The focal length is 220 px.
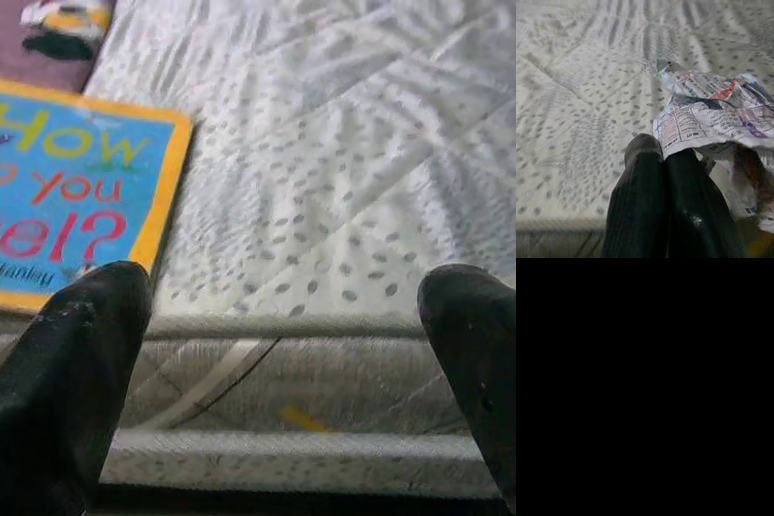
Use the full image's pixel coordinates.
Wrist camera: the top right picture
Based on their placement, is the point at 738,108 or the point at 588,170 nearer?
the point at 738,108

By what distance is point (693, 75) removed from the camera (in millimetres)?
131

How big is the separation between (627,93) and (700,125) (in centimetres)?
19.9

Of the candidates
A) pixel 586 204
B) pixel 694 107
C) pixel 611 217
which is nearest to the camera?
pixel 611 217

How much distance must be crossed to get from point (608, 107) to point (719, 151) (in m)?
0.202

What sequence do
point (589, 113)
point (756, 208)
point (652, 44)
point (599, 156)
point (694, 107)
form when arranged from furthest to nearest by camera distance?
1. point (652, 44)
2. point (589, 113)
3. point (599, 156)
4. point (694, 107)
5. point (756, 208)

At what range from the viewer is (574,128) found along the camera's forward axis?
0.261m

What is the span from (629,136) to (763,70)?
0.549 feet

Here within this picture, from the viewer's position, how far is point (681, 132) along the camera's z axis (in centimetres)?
8.3

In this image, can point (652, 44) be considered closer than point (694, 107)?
No

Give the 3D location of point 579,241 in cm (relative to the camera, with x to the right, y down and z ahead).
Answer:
(-5.6, 9.5, 18.4)

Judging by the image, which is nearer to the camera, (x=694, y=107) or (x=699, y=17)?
(x=694, y=107)

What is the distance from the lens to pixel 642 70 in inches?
11.91

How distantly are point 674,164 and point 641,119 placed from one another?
0.175 metres

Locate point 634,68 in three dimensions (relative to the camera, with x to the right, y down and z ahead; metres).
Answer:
(-0.016, -0.086, 0.311)

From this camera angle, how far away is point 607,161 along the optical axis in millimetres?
215

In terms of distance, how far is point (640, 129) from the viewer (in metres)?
0.231

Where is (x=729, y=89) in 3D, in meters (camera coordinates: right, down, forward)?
(0.048, -0.023, 0.125)

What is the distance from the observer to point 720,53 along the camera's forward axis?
28.5 centimetres

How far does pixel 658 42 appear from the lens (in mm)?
340

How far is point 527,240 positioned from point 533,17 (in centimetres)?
62.2

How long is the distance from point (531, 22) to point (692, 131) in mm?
665

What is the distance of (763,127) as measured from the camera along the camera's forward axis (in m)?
0.099
